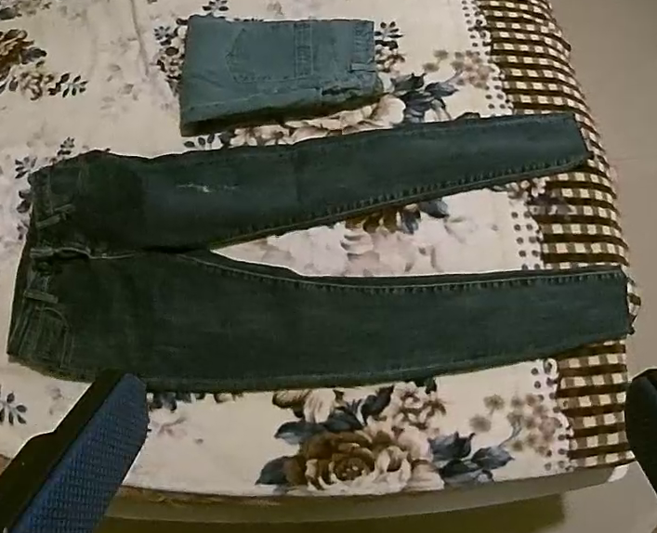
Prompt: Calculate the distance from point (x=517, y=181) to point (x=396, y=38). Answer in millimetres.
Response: Point (x=517, y=181) and point (x=396, y=38) sit about 331 mm from each other.

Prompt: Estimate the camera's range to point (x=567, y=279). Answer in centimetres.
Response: Point (x=567, y=279) has a depth from the camera of 72.4 cm.

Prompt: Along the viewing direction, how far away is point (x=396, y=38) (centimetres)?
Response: The estimated depth of point (x=396, y=38) from the camera is 90.2 cm.

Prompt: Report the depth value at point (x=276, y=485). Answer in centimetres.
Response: Measured from the camera, point (x=276, y=485) is 67.6 cm away.

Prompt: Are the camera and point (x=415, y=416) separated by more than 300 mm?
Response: Yes

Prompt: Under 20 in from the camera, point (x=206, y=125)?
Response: No

